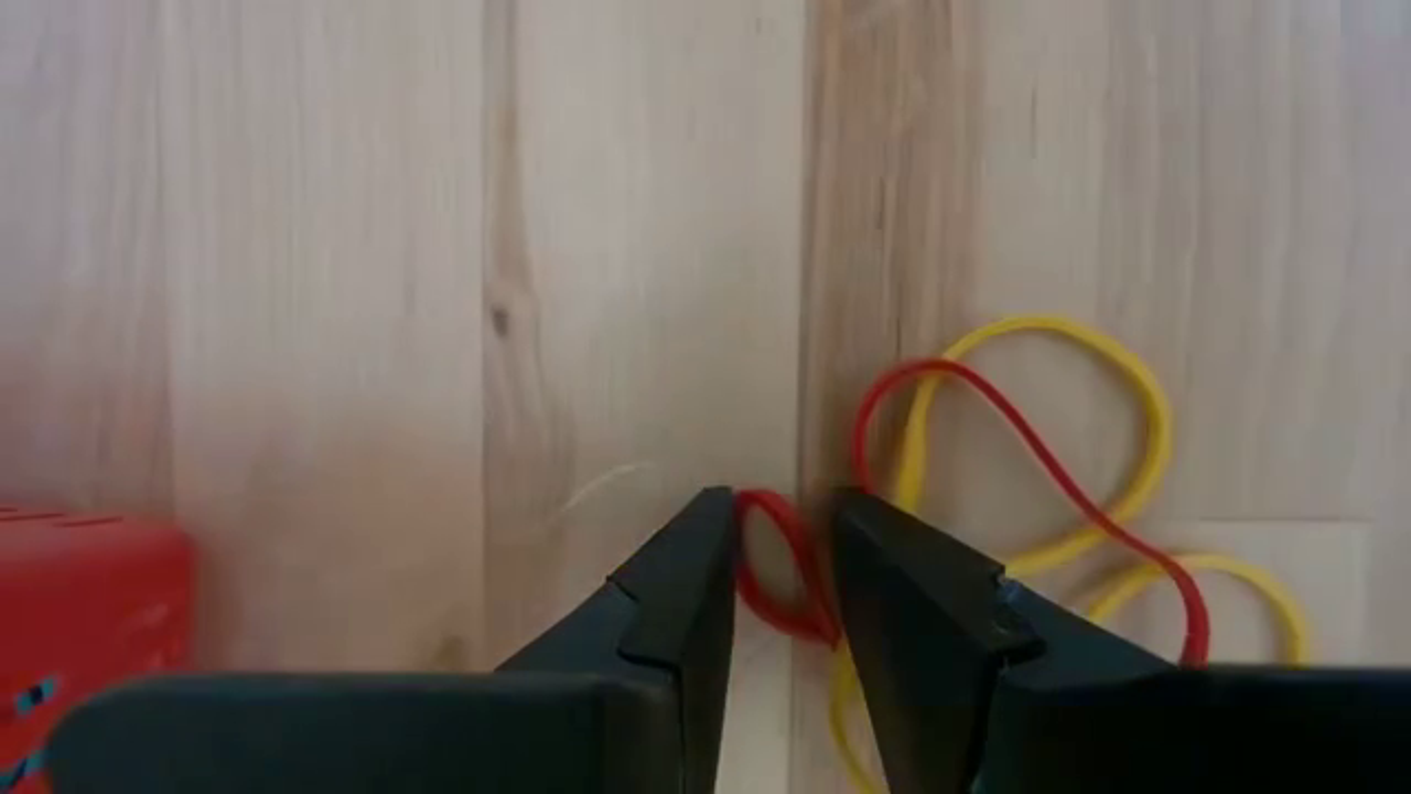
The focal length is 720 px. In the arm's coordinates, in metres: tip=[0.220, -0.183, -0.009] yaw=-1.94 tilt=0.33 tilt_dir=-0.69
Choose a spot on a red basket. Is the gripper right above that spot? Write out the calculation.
Red basket: at (95, 570)
Spot straight below the gripper: (777, 528)
Offset right in the picture ≈ -0.089 m
Offset up in the picture ≈ 0.000 m
Picture right, in the arm's axes = (cos(yaw), sin(yaw)) = (cos(-1.94), sin(-1.94)) = (-0.361, -0.933)
Picture up, in the arm's axes = (-sin(yaw), cos(yaw)) = (0.933, -0.361)
Move = offset right × picture right + offset up × picture up = -0.089 × (-0.361, -0.933) + 0.000 × (0.933, -0.361) = (0.032, 0.083) m
New position = tip + move = (0.220, -0.183) + (0.032, 0.083) = (0.252, -0.100) m
Distance to move = √(0.032² + 0.083²) = 0.089 m
Lined up (within 0.02 m)? 0.089 ≥ 0.02, so no
